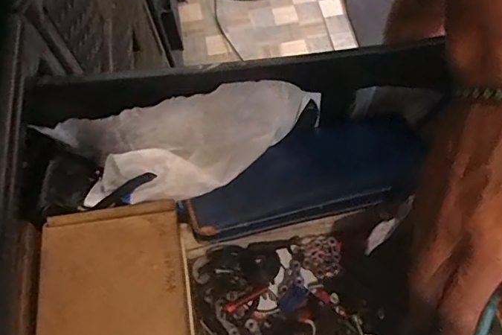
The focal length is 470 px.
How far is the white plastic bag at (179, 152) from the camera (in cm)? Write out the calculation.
Endpoints: (74, 150), (320, 96)
True span: about 17.2 cm
Apparent span = sqrt((320 - 74)^2 + (150 - 96)^2) = 252 px
Depth = focal length * true span / apparent span = 470 * 17.2 / 252 = 32.1 cm
